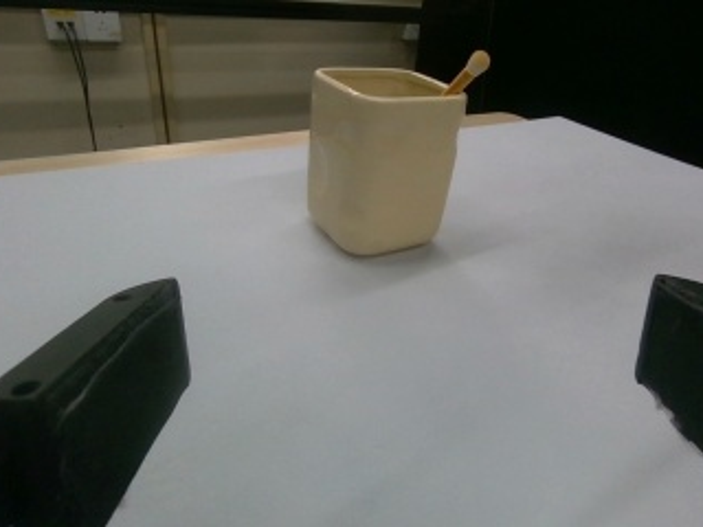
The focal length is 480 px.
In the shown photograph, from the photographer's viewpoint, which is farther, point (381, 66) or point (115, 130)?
point (381, 66)

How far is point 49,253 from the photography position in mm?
303

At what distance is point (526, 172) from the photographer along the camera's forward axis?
50.2 centimetres

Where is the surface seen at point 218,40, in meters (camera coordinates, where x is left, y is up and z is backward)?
(0.393, 0.661, -1.418)

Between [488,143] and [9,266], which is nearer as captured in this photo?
[9,266]

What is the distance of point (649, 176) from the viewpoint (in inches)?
20.69

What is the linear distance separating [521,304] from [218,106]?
1.42 m

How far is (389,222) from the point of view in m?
0.31

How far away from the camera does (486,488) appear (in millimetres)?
192

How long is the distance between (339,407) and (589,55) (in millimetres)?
1274

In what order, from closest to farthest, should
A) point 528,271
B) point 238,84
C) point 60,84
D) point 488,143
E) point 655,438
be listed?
point 655,438 < point 528,271 < point 488,143 < point 60,84 < point 238,84

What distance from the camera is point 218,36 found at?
4.638 feet

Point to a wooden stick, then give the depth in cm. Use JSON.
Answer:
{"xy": [471, 73], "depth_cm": 28.9}

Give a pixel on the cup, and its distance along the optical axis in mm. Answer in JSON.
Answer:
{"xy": [383, 161], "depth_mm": 285}

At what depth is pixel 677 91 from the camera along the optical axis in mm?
1008

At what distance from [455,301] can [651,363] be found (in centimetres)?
21.5

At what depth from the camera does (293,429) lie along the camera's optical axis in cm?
20.9

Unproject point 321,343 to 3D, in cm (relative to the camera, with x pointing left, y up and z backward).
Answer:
(1.6, -4.3, -25.6)

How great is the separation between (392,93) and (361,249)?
12.2 cm
